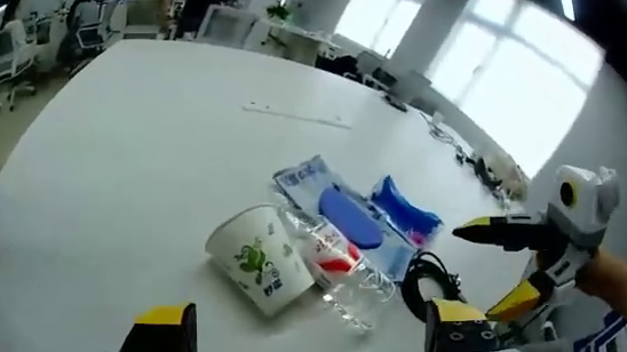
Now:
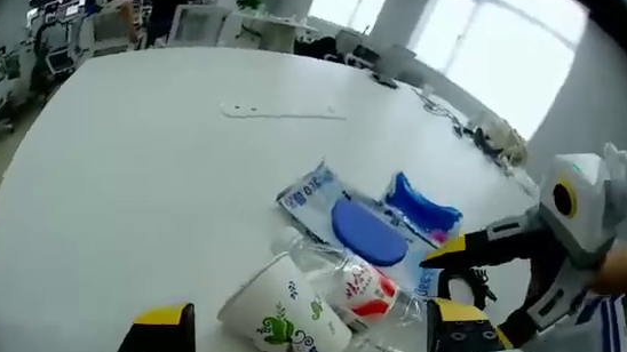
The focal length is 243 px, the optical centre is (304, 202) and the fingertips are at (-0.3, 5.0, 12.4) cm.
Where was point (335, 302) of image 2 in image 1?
[306, 255]
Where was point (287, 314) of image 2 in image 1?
[262, 246]
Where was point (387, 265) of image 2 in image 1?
[363, 248]
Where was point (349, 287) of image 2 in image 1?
[319, 243]
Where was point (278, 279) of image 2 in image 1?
[260, 219]
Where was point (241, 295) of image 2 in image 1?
[228, 225]
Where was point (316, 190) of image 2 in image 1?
[309, 176]
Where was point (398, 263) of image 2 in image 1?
[374, 249]
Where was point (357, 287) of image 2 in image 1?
[326, 245]
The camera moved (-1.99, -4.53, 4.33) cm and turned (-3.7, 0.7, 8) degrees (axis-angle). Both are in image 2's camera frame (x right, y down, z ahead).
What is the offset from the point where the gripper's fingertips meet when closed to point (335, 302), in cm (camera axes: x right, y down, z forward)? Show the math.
In image 1: (306, 255)
Lens distortion: too large to triangulate
Depth by eye ≈ 18.0 cm
Right of the camera ≈ 2.5 cm
Down from the camera ≈ 7.9 cm
Offset = (right, down, depth) − fingertips = (2.5, 7.9, 18.0) − (-0.3, 5.0, 12.4) = (2.8, 2.9, 5.6) cm
Would the fingertips close on that exact spot? no
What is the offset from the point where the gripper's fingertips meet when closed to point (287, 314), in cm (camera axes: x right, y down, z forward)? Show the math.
In image 1: (262, 246)
Lens distortion: too large to triangulate
Depth by eye ≈ 14.5 cm
Right of the camera ≈ -1.1 cm
Down from the camera ≈ 7.2 cm
Offset = (right, down, depth) − fingertips = (-1.1, 7.2, 14.5) − (-0.3, 5.0, 12.4) = (-0.8, 2.2, 2.1) cm
Would the fingertips close on that exact spot? no
